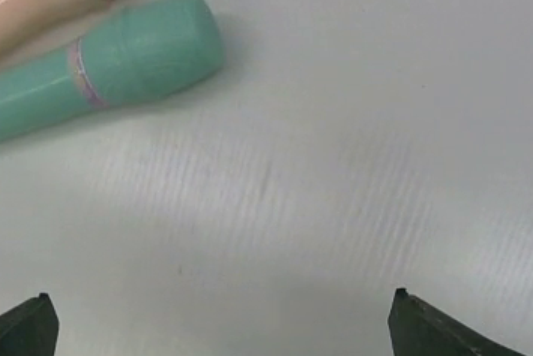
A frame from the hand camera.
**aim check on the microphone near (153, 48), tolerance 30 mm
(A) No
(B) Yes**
A

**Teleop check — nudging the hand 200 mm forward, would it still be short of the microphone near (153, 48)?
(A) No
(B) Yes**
A

